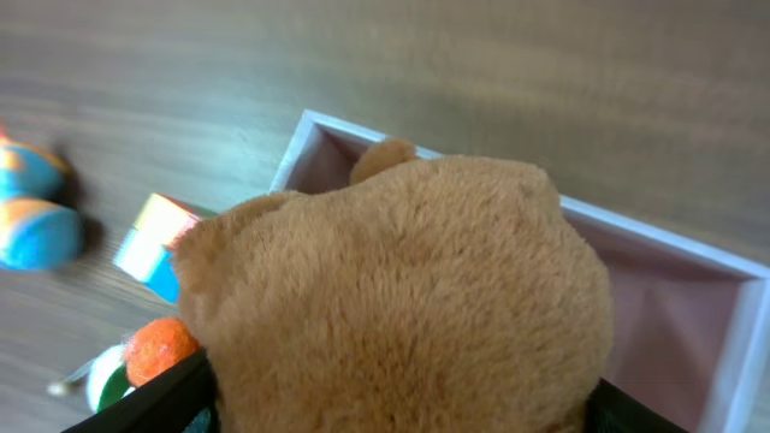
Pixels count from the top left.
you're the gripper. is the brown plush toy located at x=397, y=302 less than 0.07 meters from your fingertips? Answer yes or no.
Yes
